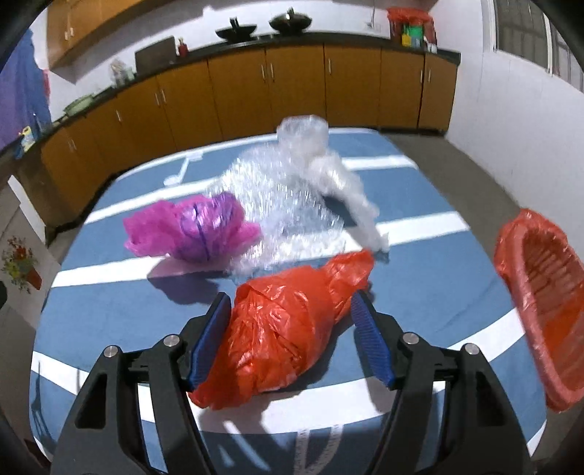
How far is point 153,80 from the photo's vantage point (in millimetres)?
1035

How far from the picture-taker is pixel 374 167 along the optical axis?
0.279 metres

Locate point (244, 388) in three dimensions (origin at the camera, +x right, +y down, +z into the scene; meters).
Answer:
(-0.023, 0.072, 0.088)

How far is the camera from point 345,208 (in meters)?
0.223

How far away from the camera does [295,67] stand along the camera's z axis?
1.161 metres

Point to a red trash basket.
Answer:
(544, 292)

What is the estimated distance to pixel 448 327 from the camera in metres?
0.127

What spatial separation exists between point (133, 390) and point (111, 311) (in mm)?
154

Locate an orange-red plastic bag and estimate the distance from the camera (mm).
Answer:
(288, 325), 101 mm

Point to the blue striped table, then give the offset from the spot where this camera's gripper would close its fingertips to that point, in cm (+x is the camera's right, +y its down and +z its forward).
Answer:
[110,311], offset (-17.8, 3.5, 2.7)

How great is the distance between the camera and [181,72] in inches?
41.46

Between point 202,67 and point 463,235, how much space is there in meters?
1.609

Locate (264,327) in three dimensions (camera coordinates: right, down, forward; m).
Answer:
(-0.013, 0.043, 0.101)

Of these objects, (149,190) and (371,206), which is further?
(149,190)

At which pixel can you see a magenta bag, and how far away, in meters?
[193, 230], 0.153 meters

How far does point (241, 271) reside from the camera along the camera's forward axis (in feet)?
0.590

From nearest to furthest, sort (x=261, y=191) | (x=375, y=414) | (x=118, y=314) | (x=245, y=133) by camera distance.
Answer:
(x=375, y=414) → (x=118, y=314) → (x=261, y=191) → (x=245, y=133)

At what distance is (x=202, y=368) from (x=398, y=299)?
0.139 m

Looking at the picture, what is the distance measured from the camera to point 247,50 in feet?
3.394

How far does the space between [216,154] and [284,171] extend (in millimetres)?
179

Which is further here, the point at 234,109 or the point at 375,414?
the point at 234,109
